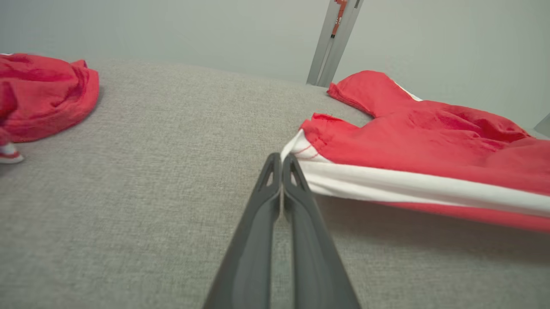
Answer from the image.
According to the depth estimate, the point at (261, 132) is 8.1 in from the camera.
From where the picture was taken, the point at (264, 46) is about 22.6 in away.
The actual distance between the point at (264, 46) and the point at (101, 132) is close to 19.6 in.
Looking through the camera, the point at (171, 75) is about 10.7 in away.
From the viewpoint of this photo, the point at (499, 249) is 6.1 in away.
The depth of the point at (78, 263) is 4.1 in.
